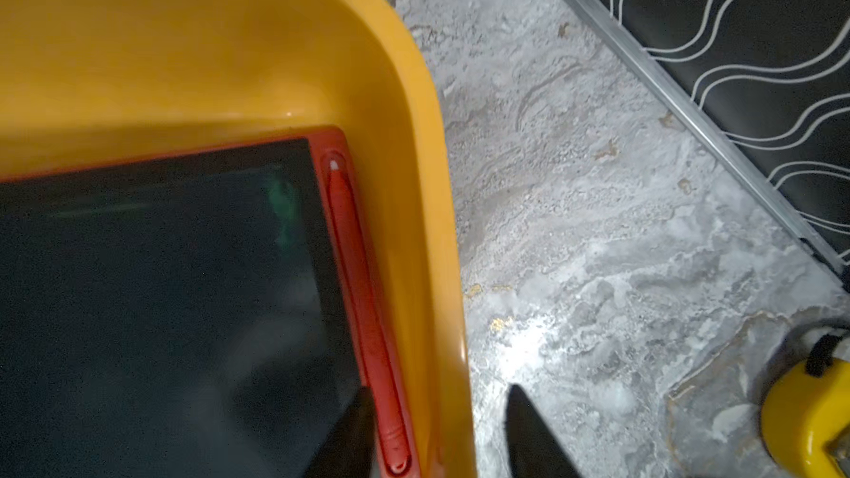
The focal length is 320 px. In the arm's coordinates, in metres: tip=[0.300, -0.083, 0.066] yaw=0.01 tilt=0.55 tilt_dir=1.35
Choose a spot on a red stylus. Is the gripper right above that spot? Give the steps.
Red stylus: pixel (344, 215)
Where the gripper would land: (446, 408)
Gap right in the image ≈ -0.039 m
Gap up in the image ≈ 0.058 m
Image right, in the arm's axes = (cos(yaw), sin(yaw)) = (cos(0.01), sin(0.01)) = (1.000, 0.010)
Image up, in the arm's axes = (-sin(yaw), cos(yaw)) = (-0.010, 1.000)
Move = gap right × image right + gap up × image up = -0.039 × (1.000, 0.010) + 0.058 × (-0.010, 1.000) = (-0.040, 0.058) m
Goal = tip + move = (0.300, -0.083) + (-0.040, 0.058) = (0.260, -0.025) m
Distance to move = √((-0.040)² + 0.058²) = 0.070 m
Lined up (within 0.02 m)? 0.070 ≥ 0.02, so no
